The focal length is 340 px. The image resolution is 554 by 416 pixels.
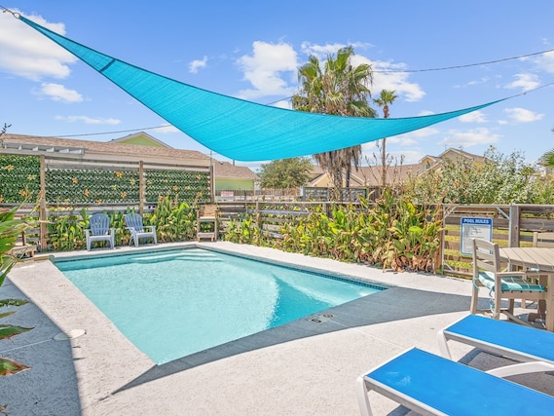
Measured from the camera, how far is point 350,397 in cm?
211

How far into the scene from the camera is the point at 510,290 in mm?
2947

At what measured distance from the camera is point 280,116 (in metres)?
4.47

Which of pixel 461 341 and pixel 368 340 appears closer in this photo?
pixel 461 341

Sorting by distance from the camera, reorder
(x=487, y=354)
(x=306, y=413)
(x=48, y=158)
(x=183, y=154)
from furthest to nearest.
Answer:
1. (x=183, y=154)
2. (x=48, y=158)
3. (x=487, y=354)
4. (x=306, y=413)

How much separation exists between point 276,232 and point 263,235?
1.54 feet

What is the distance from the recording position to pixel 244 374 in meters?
2.38

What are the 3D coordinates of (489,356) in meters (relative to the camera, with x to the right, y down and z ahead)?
(1.65, 1.15, 2.71)

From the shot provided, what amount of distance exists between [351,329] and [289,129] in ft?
9.47

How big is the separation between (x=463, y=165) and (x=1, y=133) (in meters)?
11.8

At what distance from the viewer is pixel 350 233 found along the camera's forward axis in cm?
648

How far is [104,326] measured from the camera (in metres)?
3.27

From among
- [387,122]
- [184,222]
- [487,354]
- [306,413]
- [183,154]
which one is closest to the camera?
[306,413]

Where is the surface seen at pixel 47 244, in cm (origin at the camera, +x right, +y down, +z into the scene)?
(-543, 85, 786)

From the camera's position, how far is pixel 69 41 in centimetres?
337

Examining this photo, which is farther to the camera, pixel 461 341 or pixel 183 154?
pixel 183 154

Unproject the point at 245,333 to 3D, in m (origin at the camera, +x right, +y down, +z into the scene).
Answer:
(-0.37, 1.48, 4.01)

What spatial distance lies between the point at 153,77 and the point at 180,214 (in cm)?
640

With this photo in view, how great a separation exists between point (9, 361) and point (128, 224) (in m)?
8.08

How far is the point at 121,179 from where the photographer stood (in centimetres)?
940

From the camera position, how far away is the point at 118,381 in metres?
2.25

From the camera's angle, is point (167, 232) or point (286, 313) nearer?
point (286, 313)

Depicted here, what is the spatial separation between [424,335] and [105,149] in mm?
17647
